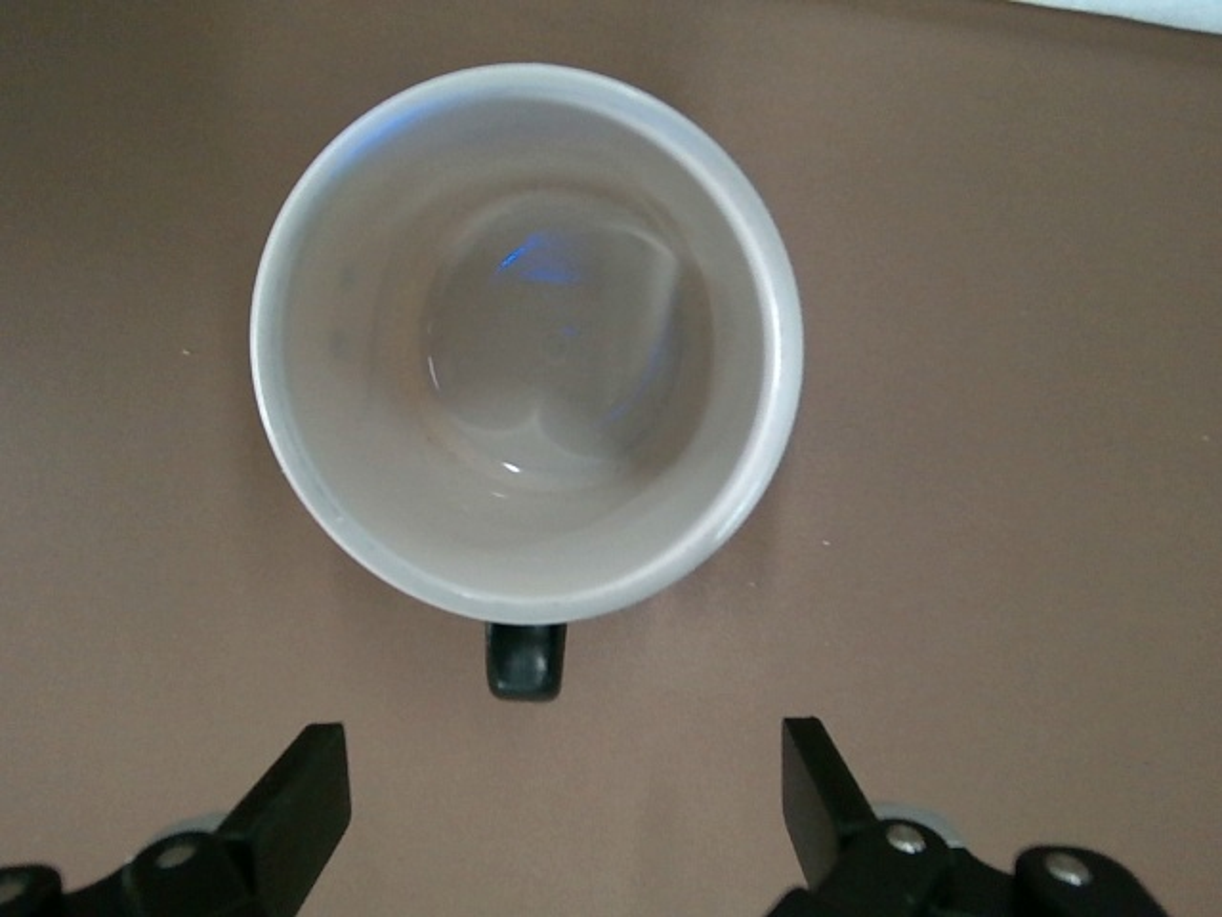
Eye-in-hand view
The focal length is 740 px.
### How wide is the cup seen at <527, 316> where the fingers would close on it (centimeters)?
That'd be about 9.5 centimeters.

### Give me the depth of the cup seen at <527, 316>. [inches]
Around 8.3 inches.

